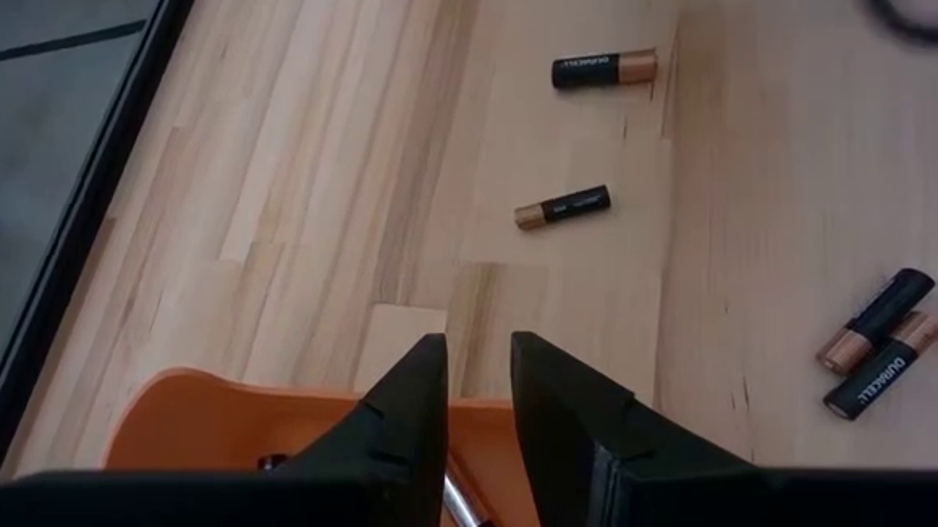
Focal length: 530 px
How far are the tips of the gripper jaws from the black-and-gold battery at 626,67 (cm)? 19.9 centimetres
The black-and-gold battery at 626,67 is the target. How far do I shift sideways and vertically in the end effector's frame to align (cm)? right 8.6 centimetres / up 6.0 centimetres
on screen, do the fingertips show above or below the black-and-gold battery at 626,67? below
